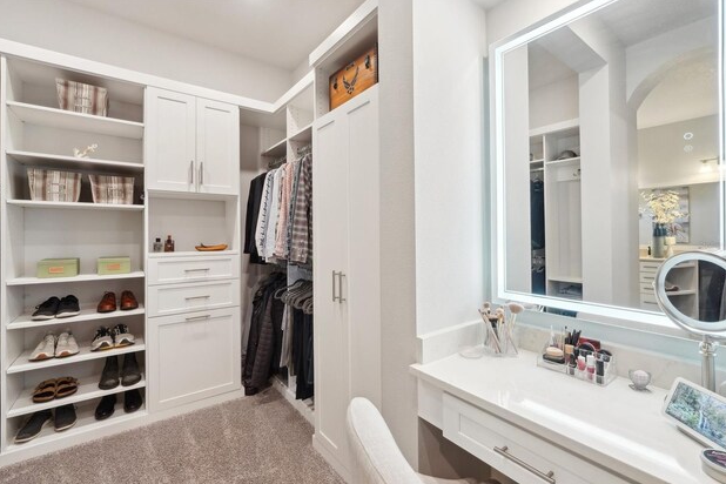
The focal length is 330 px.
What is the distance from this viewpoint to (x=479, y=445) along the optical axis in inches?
39.5

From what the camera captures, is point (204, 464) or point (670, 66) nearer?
point (670, 66)

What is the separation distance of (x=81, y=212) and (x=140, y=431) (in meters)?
1.58

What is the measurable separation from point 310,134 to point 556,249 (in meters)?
1.70

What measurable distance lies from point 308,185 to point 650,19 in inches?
65.3

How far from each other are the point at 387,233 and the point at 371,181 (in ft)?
0.86

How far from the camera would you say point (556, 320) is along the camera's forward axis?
1.33m

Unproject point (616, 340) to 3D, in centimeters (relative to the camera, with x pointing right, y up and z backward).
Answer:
(91, -35, -116)

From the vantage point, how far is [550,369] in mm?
1183

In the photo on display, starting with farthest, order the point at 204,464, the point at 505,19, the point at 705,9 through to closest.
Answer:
1. the point at 204,464
2. the point at 505,19
3. the point at 705,9

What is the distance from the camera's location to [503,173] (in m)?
1.48

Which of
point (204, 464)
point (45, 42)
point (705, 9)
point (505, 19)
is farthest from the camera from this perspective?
point (45, 42)

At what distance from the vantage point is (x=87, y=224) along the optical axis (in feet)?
7.77

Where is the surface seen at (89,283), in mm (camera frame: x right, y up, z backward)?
(-1994, -305, -2382)

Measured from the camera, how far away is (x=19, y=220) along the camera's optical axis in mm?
2048

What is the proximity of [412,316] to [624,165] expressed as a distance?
0.93 meters

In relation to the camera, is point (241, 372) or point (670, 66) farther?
point (241, 372)

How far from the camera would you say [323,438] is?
1850mm

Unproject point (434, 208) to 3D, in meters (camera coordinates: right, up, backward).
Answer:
(0.28, 0.13, -1.30)

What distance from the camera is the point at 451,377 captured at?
3.66 ft

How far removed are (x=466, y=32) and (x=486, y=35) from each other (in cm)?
17

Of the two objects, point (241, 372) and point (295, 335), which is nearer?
point (295, 335)

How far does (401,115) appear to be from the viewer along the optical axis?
130 centimetres
